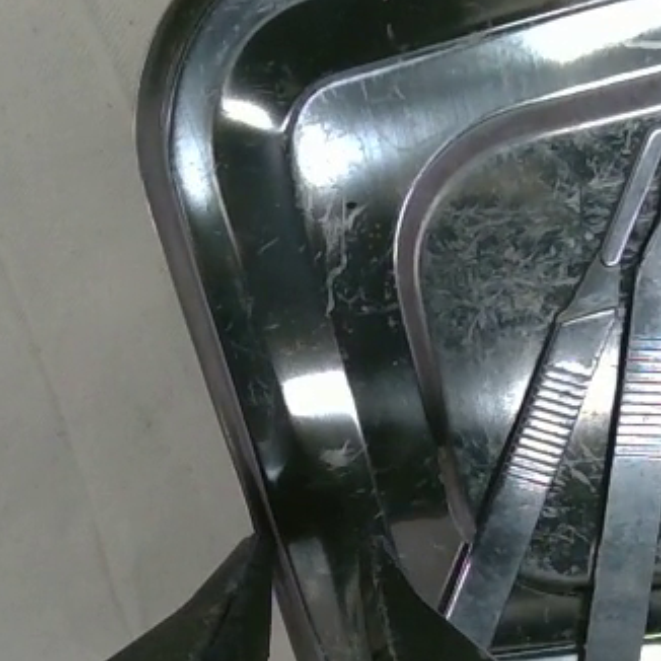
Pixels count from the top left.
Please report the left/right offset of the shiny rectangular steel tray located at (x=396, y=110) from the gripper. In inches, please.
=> Right 0.5 in.
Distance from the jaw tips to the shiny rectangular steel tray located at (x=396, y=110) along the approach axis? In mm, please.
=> About 39 mm.
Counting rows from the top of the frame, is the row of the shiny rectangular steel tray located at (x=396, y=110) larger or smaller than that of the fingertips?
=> Smaller.
